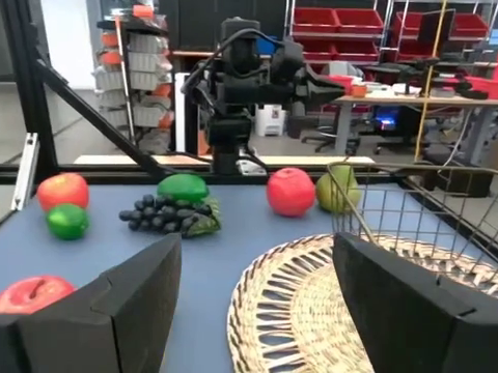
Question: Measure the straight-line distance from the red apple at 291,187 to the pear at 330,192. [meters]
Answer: About 0.074 meters.

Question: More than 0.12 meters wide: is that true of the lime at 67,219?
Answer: No.

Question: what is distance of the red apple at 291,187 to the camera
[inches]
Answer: Looks like 20.7 inches.

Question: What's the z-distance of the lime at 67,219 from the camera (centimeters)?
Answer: 46.3 centimeters.

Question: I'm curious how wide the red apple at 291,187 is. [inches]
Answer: Somewhere near 3.0 inches.

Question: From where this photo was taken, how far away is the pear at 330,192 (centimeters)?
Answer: The depth is 55.1 centimeters.

